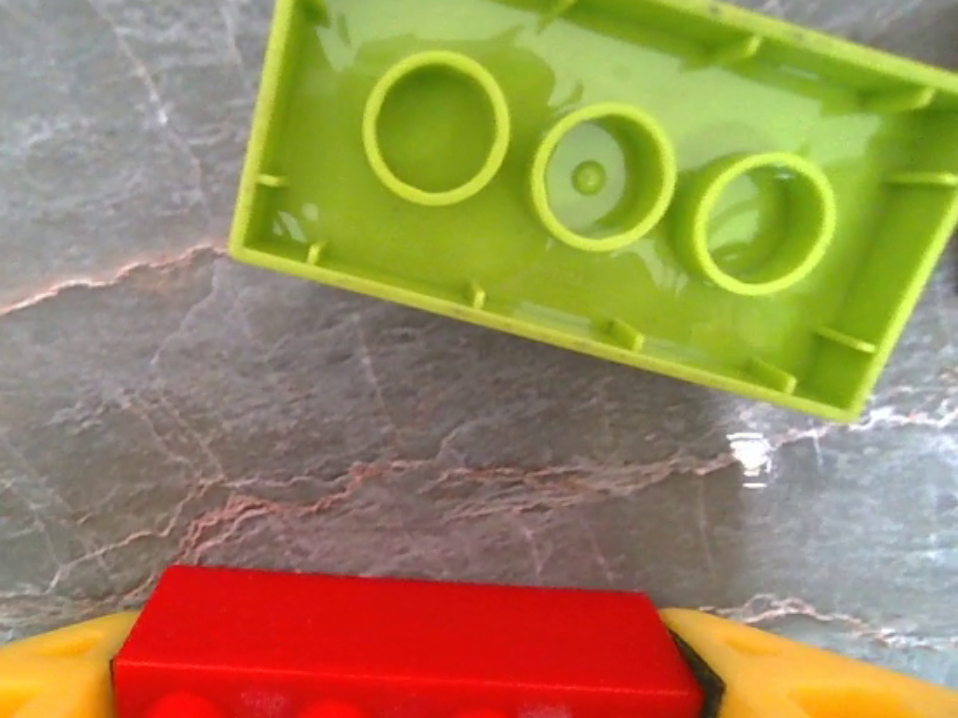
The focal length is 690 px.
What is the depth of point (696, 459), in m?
0.09
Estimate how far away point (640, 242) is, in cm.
6.7
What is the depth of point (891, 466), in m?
0.09
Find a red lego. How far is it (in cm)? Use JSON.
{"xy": [275, 691], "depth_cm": 7.1}
